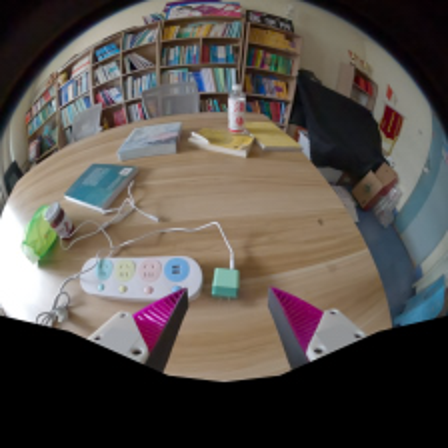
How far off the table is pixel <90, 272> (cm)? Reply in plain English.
Its height is 3.0 centimetres.

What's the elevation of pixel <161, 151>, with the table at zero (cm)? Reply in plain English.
Its height is 1.6 centimetres.

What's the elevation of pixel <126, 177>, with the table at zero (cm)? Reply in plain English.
Its height is 1.8 centimetres.

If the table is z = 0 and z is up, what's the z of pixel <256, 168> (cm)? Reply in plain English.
Its height is 0.0 centimetres.

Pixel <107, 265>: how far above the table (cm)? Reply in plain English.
Its height is 3.0 centimetres.

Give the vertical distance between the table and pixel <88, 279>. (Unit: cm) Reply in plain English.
It's 3.0 centimetres up.

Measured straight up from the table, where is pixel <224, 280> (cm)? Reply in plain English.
Its height is 2.8 centimetres.

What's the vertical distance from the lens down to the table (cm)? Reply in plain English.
The camera is at 28.2 centimetres.

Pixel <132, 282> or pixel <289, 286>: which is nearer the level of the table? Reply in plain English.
It's pixel <289, 286>.

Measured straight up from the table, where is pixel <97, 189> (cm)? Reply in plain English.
Its height is 2.0 centimetres.

